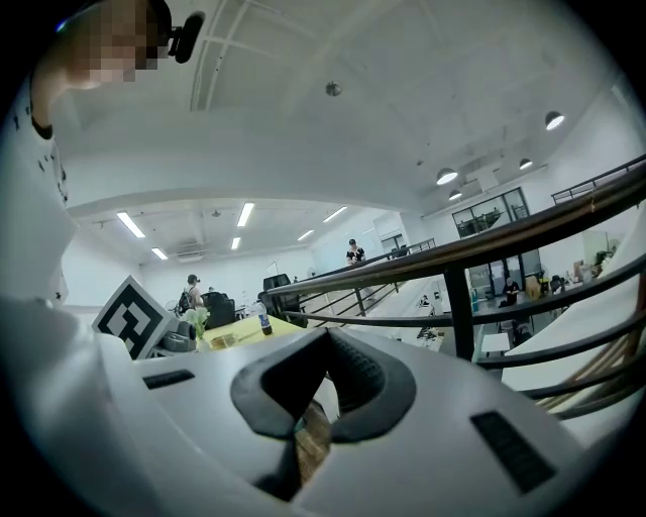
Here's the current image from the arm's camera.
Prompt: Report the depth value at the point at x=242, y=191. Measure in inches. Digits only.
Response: 64.5

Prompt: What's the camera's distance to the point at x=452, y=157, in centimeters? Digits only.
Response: 301.7

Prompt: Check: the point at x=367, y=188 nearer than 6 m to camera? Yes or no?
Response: yes

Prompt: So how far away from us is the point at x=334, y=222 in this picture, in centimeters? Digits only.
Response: 567.8

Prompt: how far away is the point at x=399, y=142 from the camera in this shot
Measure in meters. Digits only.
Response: 2.714

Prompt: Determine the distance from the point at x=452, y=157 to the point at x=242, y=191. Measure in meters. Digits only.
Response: 5.046

